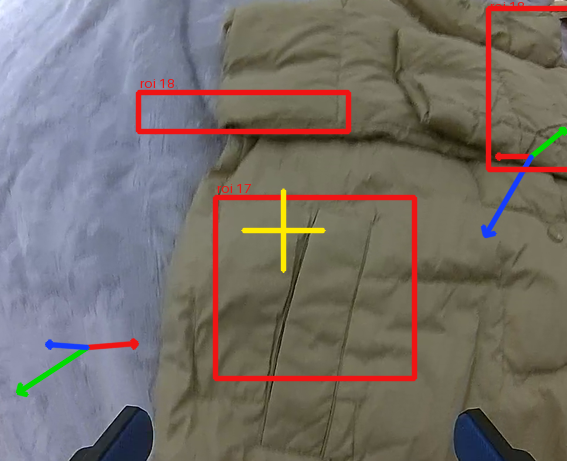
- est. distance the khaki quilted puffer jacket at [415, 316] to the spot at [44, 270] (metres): 0.28
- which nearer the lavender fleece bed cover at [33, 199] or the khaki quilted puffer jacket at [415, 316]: khaki quilted puffer jacket
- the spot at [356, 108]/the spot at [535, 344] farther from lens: spot at [356, 108]
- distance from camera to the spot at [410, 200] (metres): 0.23
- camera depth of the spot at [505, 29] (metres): 0.32
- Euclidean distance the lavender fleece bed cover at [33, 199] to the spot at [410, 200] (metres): 0.32
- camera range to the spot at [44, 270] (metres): 0.25
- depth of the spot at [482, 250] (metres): 0.21
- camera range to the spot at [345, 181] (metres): 0.24
